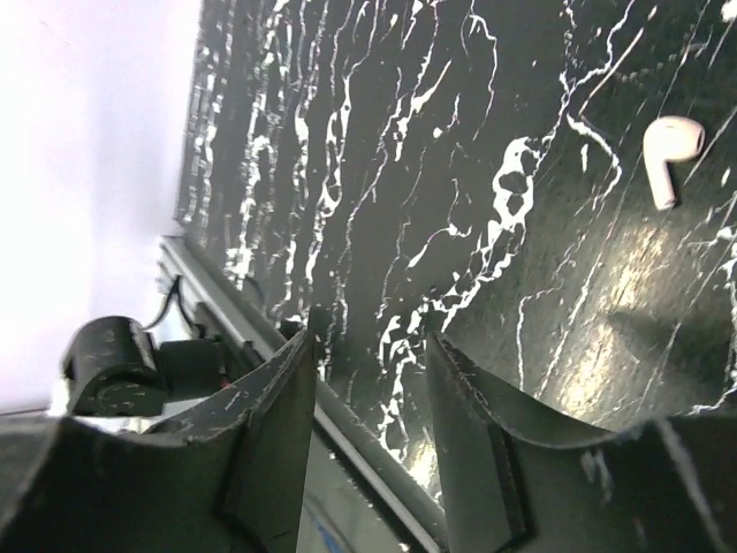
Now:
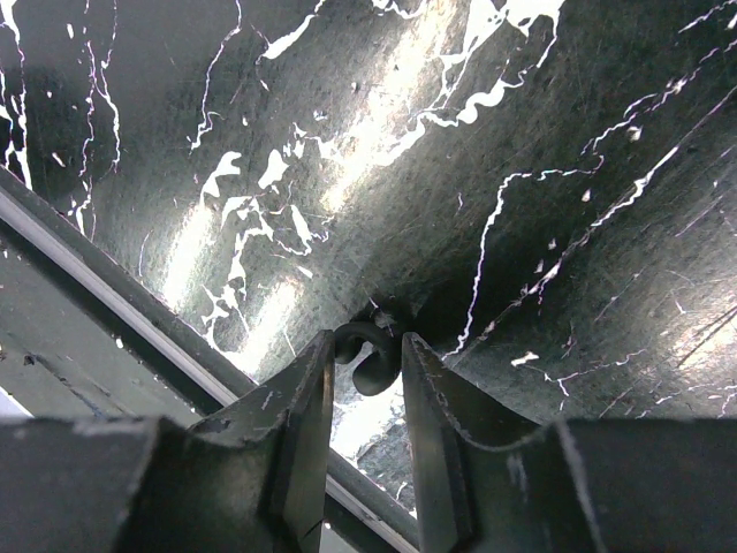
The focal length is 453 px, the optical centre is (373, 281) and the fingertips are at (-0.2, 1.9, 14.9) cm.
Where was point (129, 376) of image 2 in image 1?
[334, 482]
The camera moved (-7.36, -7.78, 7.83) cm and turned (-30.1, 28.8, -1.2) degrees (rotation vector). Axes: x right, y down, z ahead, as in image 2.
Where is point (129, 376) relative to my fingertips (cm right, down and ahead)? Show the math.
Match in image 1: (334, 482)
Lens distortion: small
Without the rotation = (334, 482) rotated by (30.1, -28.8, 1.2) degrees = (80, 236)
Parallax in y = 236 - 376 = -140 px
Pixels from centre = 236 - 281 = -45 px
Depth = (focal length · move down - pixels from centre · move ahead) / parallax = (453 · (-7.78) - (-45) · 7.83) / (-140) = (-3524.34 - (-352.35)) / (-140) = -3171.99 / (-140) = 22.7 cm
Right of the camera = (x - centre x) · depth / focal length = (129 - 373) · 22.7 / 453 = -12.2 cm
Down from the camera = (y - centre y) · depth / focal length = (376 - 281) · 22.7 / 453 = 4.8 cm
From the fingertips = (right, down, depth) - fingertips = (-12.2, 4.8, 22.7) - (-0.2, 1.9, 14.9) = (-12.0, 2.9, 7.8) cm
Would closing now pinch that exact spot? no
